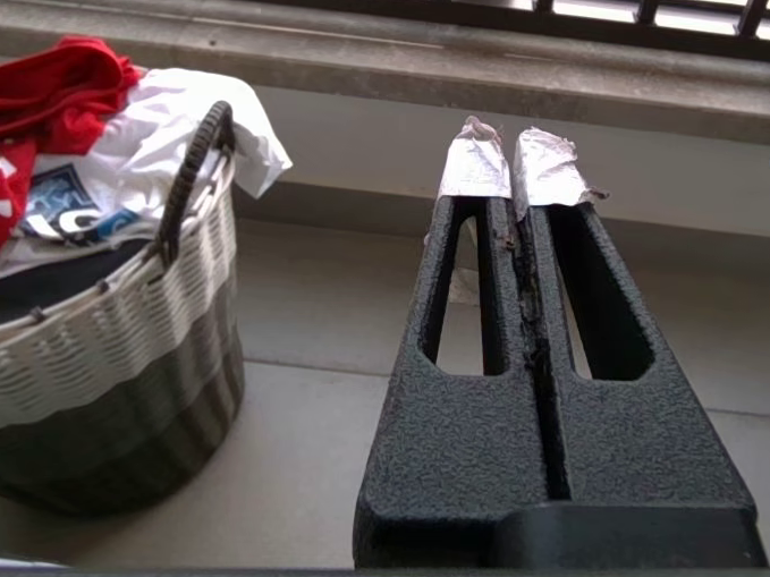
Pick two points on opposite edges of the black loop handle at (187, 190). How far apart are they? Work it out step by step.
Physical span ≈ 12.7 cm
Edge pixels: (156, 248), (231, 110)
Apparent span = sqrt((231 - 156)^2 + (248 - 110)^2) = 157 px
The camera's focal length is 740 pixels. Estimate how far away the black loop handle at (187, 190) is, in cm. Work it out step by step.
Distance = focal length * physical span / apparent span = 740 * 12.7 / 157 = 59.9 cm
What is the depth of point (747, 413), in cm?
89.9
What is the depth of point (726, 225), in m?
1.01
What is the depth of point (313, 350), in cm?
90.7
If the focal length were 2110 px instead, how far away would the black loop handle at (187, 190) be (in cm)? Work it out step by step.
Distance = focal length * physical span / apparent span = 2110 * 12.7 / 157 = 170.7 cm
